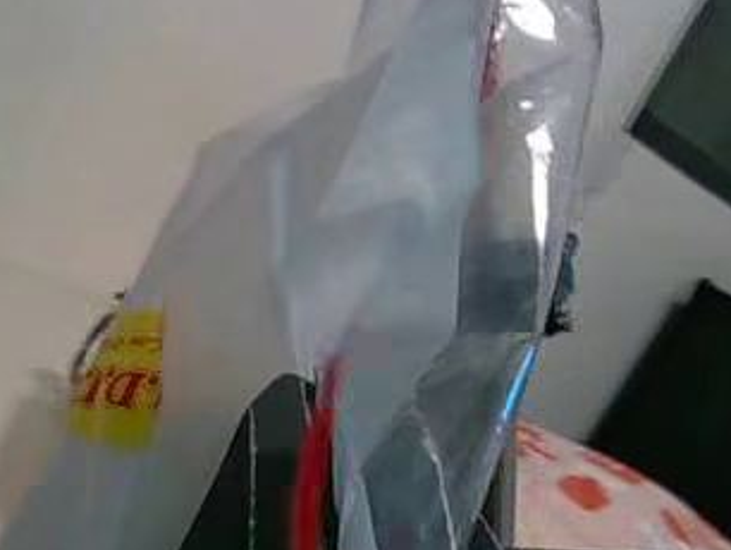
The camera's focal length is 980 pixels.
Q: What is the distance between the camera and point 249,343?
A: Approximately 11.3 centimeters.
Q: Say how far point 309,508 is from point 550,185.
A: Around 4.5 centimeters, point to point.
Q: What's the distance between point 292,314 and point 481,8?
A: Approximately 4.2 centimeters.
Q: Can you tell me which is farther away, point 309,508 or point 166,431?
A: Point 166,431.
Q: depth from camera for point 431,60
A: Depth: 11.3 centimeters.
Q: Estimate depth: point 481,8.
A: I'd say 11.6 centimeters.
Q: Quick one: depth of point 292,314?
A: Roughly 10.7 centimeters.
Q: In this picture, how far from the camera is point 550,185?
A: About 10.2 centimeters from the camera.
